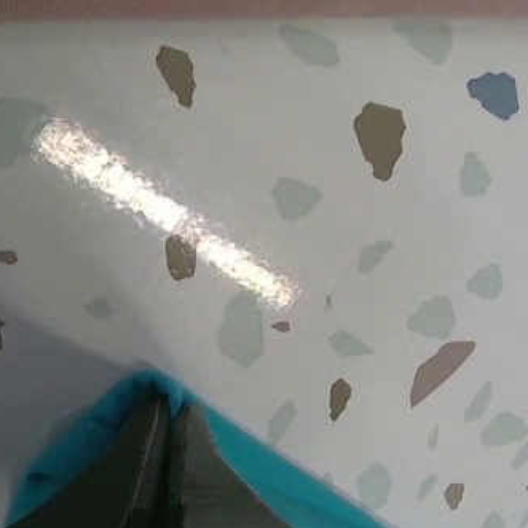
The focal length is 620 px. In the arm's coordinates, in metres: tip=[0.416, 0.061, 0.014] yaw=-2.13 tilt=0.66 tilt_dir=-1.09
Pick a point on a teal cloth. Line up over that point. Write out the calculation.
Teal cloth: at (303, 503)
Going straight down, the gripper lands at: (165, 404)
Offset right in the image ≈ 0.042 m
Offset up in the image ≈ -0.039 m
Image right, in the arm's axes = (cos(yaw), sin(yaw)) = (cos(-2.13), sin(-2.13)) = (-0.531, -0.848)
Image up, in the arm's axes = (-sin(yaw), cos(yaw)) = (0.848, -0.531)
Move = offset right × image right + offset up × image up = 0.042 × (-0.531, -0.848) + (-0.039) × (0.848, -0.531) = (-0.055, -0.015) m
Goal = tip + move = (0.416, 0.061) + (-0.055, -0.015) = (0.361, 0.046) m
Length of the move = √((-0.055)² + (-0.015)²) = 0.057 m
Lined up to begin with (within 0.02 m)? 0.057 ≥ 0.02, so no
